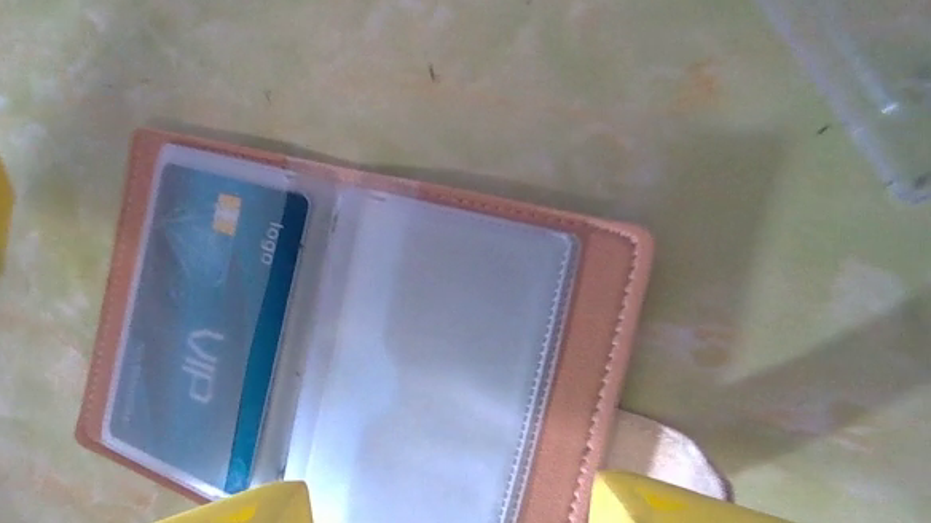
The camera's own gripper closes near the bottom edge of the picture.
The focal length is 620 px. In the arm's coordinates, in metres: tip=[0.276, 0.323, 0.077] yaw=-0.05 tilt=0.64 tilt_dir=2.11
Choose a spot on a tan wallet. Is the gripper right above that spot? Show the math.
Tan wallet: at (450, 326)
Where the gripper would land: (543, 435)
Offset right in the picture: about -0.021 m
Offset up in the picture: about 0.026 m
Picture right, in the arm's axes = (cos(yaw), sin(yaw)) = (cos(-0.05), sin(-0.05)) = (0.999, -0.050)
Picture up, in the arm's axes = (-sin(yaw), cos(yaw)) = (0.050, 0.999)
Move = offset right * picture right + offset up * picture up = -0.021 * (0.999, -0.050) + 0.026 * (0.050, 0.999) = (-0.020, 0.027) m
Target = tip + move = (0.276, 0.323) + (-0.020, 0.027) = (0.256, 0.350) m
Distance to move = sqrt((-0.020)^2 + 0.027^2) = 0.034 m
Lined up (within 0.02 m)? 0.034 >= 0.02, so no
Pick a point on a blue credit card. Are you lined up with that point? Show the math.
Blue credit card: at (216, 278)
Where the gripper would land: (543, 435)
Offset right in the picture: about -0.094 m
Offset up in the picture: about 0.041 m
Picture right, in the arm's axes = (cos(yaw), sin(yaw)) = (cos(-0.05), sin(-0.05)) = (0.999, -0.050)
Picture up, in the arm's axes = (-sin(yaw), cos(yaw)) = (0.050, 0.999)
Move = offset right * picture right + offset up * picture up = -0.094 * (0.999, -0.050) + 0.041 * (0.050, 0.999) = (-0.092, 0.046) m
Target = tip + move = (0.276, 0.323) + (-0.092, 0.046) = (0.184, 0.369) m
Distance to move = sqrt((-0.092)^2 + 0.046^2) = 0.103 m
Lined up (within 0.02 m)? 0.103 >= 0.02, so no
